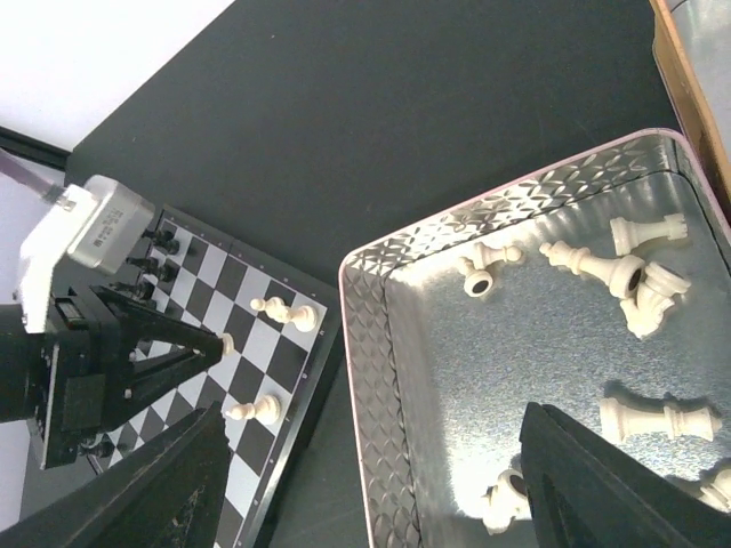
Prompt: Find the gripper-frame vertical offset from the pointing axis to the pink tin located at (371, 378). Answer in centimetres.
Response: Move the gripper 9.0 cm down.

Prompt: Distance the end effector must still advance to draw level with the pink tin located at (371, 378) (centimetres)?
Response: 12.9 cm ahead.

